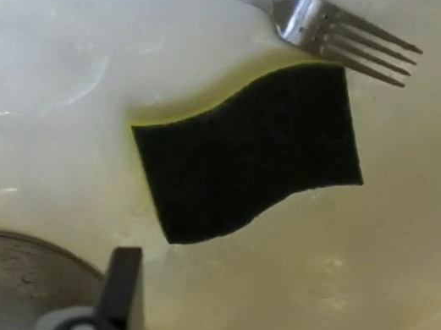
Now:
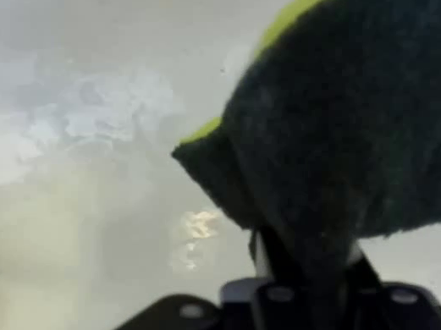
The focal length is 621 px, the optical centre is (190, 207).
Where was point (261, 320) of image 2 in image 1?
on the gripper
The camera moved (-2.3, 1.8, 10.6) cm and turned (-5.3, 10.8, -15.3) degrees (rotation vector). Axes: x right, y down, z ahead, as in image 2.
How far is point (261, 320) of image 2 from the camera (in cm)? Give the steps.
Match in image 1: it moves with the camera, so can't triangulate
Depth ≈ 11.7 cm
